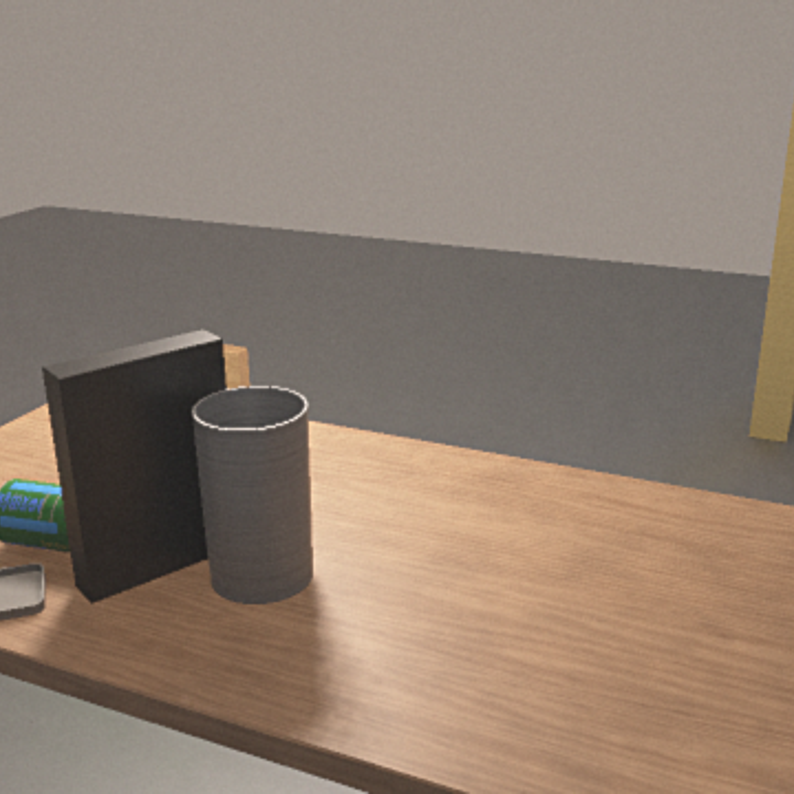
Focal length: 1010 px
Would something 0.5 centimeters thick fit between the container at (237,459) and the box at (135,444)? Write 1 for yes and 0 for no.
1
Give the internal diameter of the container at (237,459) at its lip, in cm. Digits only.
9.8
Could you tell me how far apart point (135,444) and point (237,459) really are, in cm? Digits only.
10.7
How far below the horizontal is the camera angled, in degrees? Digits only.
22
